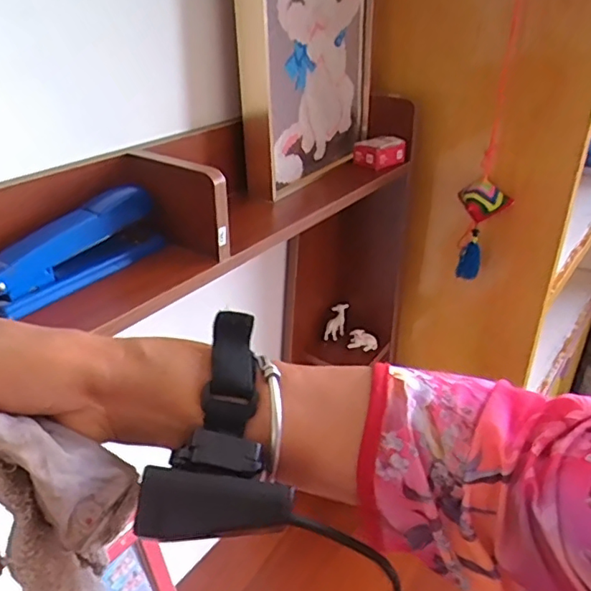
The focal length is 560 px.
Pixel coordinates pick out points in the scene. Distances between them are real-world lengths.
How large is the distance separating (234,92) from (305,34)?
0.098 metres

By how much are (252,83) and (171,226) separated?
168 millimetres

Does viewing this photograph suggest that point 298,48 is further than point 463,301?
No

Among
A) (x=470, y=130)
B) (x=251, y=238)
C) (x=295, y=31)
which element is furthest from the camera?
(x=470, y=130)

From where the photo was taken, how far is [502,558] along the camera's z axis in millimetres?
273

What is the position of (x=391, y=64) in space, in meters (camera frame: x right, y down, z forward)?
(0.134, -0.324, 0.778)

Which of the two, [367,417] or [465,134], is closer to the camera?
[367,417]

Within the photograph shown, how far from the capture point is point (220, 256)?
46.0 centimetres

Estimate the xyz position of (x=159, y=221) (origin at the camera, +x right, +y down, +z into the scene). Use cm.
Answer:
(-11.8, -6.4, 48.2)

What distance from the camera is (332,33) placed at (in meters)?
0.603

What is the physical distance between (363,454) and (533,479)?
79mm

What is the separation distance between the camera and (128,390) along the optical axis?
0.884 feet

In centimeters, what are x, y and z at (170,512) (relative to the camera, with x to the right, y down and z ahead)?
(-5.6, 9.8, 25.0)

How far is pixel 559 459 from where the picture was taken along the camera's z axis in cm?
25.6

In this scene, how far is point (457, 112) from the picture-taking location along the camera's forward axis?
710mm

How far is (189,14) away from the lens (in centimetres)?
49.5

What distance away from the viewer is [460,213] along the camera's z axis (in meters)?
0.767

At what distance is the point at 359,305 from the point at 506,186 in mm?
301

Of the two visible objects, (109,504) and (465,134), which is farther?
(465,134)

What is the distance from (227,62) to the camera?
530 mm

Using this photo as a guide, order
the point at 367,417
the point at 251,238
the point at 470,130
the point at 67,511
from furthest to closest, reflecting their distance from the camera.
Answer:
the point at 470,130 → the point at 251,238 → the point at 367,417 → the point at 67,511

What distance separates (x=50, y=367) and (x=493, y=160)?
1.894 ft

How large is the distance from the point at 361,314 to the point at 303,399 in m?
0.632
